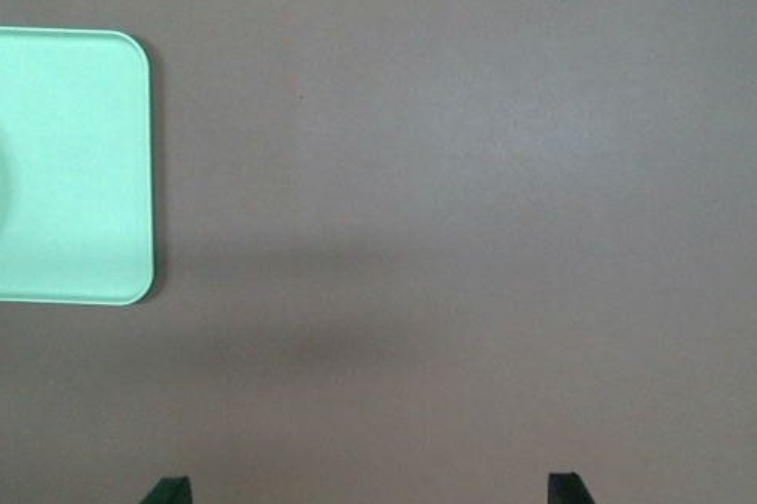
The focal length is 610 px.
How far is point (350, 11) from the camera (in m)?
0.571
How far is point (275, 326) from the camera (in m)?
0.618
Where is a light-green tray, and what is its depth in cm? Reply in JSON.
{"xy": [44, 106], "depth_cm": 58.6}
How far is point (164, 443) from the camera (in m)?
0.638
